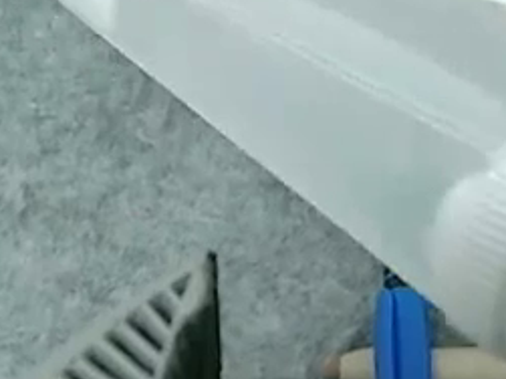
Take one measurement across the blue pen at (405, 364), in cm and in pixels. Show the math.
True size ≈ 1.3 cm
Edges: (376, 366), (430, 363)
Size in pixels = √((430 - 376)² + (366 - 363)²) = 54 px
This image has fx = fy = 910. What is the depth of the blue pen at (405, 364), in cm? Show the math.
Depth = focal length · true size / size in pixels = 910 · 1.3 / 54 = 21.9 cm
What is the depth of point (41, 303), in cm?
23.9
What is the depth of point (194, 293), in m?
0.118
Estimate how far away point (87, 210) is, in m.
0.257
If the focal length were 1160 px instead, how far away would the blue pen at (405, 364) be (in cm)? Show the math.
Depth = focal length · true size / size in pixels = 1160 · 1.3 / 54 = 27.9 cm
